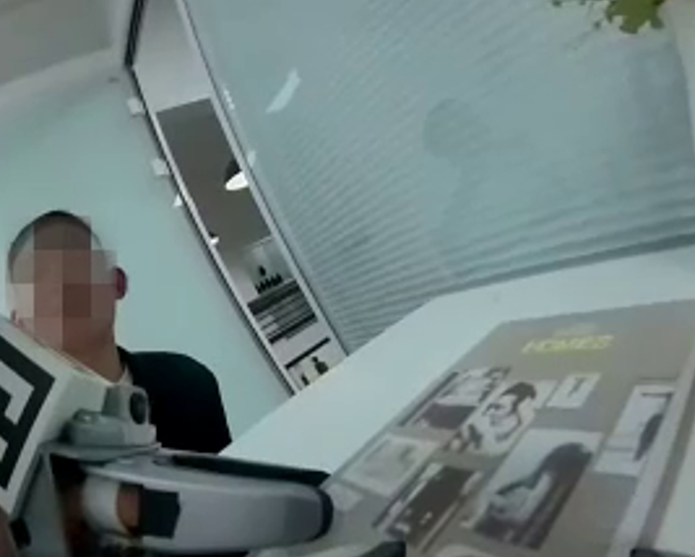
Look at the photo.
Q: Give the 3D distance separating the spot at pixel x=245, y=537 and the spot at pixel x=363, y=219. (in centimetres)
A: 79.1 centimetres
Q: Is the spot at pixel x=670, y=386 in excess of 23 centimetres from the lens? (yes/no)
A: no
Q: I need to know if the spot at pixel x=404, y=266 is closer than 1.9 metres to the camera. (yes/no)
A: yes
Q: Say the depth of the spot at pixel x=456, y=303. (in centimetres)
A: 62.2 centimetres
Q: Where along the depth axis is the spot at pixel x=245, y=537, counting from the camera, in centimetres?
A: 14.6 centimetres
